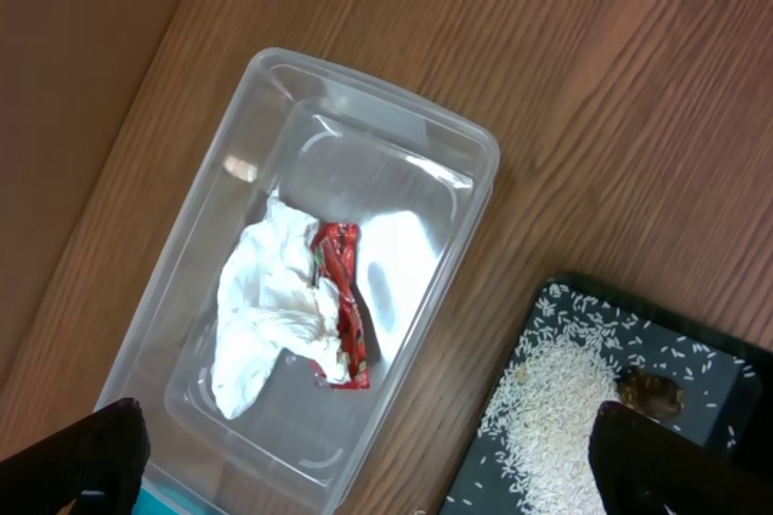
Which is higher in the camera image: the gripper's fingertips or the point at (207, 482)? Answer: the gripper's fingertips
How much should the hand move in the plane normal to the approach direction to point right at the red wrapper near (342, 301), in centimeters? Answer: left 2.1; down 11.7
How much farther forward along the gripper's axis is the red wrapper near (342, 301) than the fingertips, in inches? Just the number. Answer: 9.9
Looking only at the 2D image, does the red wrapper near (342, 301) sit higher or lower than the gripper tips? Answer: higher
